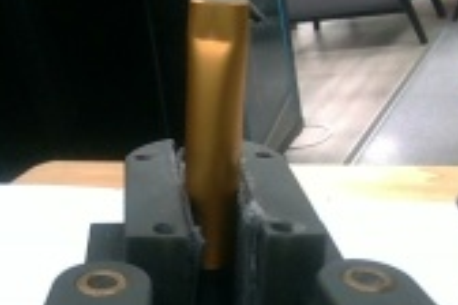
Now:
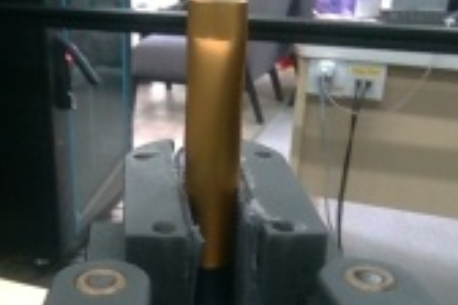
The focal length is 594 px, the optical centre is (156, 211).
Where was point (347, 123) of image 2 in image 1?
out of view
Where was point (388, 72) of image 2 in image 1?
out of view
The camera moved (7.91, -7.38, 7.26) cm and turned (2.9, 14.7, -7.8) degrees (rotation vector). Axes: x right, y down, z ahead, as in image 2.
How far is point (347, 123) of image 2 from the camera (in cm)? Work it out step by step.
Same point in image 1: out of view, so can't triangulate
Depth by eye ≈ 138.4 cm
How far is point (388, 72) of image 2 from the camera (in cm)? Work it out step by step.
Same point in image 1: out of view, so can't triangulate
Depth by eye ≈ 130.9 cm
